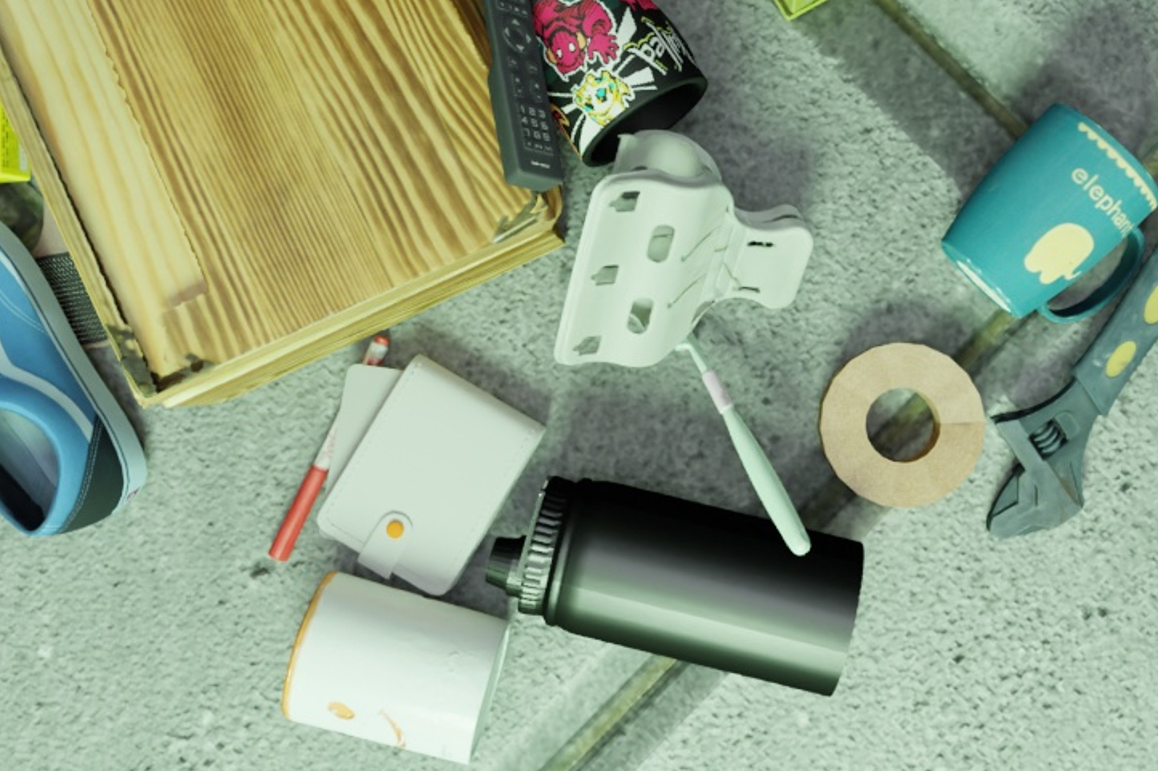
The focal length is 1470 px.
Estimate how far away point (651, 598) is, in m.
0.77
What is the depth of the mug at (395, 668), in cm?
81.6
